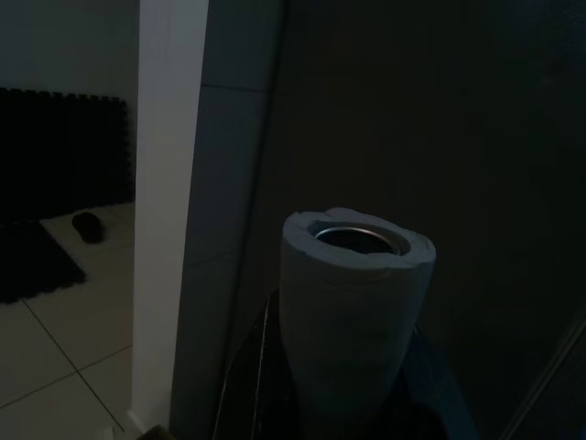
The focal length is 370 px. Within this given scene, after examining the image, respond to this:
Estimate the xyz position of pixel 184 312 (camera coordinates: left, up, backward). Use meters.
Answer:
(0.171, -0.150, -0.587)

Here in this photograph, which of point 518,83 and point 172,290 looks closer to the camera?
point 518,83

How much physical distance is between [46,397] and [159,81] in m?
0.754

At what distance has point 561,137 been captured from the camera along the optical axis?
1.060ft

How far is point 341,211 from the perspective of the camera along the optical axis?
84 millimetres

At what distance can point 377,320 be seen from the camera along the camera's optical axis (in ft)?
0.200

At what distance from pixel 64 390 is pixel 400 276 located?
1016 mm

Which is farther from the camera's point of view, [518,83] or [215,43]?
[215,43]

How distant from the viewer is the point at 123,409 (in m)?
0.826

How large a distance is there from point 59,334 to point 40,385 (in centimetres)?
14.2

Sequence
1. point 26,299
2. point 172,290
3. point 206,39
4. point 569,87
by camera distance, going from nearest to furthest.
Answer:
point 569,87
point 206,39
point 172,290
point 26,299

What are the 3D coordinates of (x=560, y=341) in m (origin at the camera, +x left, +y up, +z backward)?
(-0.260, -0.120, -0.359)

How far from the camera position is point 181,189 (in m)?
0.518

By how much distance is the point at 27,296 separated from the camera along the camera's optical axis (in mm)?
1034

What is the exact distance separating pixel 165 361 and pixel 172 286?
0.158 meters

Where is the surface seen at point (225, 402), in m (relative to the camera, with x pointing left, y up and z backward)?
(0.011, -0.032, -0.063)

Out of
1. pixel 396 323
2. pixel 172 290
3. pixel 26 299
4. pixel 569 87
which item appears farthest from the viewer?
pixel 26 299

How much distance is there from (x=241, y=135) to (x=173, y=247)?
0.192 m

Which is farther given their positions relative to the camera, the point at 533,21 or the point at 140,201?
the point at 140,201

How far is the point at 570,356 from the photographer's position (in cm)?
35.9

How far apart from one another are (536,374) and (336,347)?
420 mm

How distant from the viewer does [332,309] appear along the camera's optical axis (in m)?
0.061

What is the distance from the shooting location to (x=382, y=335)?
6.2cm
